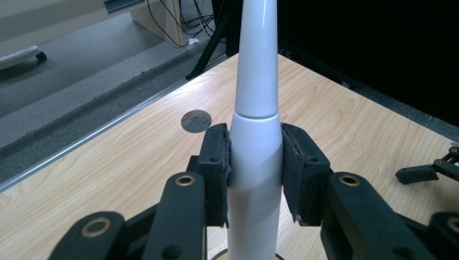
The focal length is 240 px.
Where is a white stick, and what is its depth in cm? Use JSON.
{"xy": [256, 133], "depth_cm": 8.8}
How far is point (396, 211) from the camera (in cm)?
29.0
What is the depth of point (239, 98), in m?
0.09
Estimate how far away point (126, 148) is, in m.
0.34
